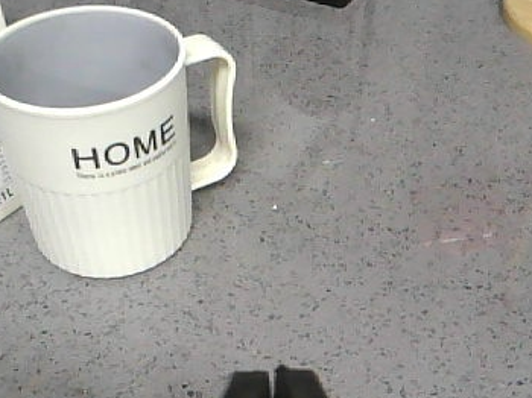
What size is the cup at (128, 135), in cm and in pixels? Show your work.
Physical size ≈ 11.8 cm
Edges: (83, 6), (171, 254)
Size in the image = sqrt((171 - 83)^2 + (254 - 6)^2) = 263 px
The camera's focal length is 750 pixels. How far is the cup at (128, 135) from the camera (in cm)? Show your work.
Distance from the camera = focal length * physical size / size in the image = 750 * 11.8 / 263 = 33.7 cm
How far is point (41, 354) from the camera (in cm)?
31.5
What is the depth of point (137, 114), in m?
0.291
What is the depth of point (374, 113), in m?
0.447
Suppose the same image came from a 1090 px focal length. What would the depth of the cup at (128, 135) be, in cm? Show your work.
Distance from the camera = focal length * physical size / size in the image = 1090 * 11.8 / 263 = 48.9 cm
